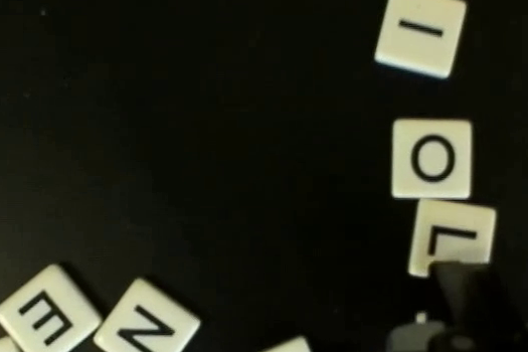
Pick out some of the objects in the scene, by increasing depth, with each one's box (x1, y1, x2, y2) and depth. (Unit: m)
1. white letter tile: [391, 119, 473, 199], 0.175 m
2. white letter tile: [409, 200, 497, 278], 0.176 m

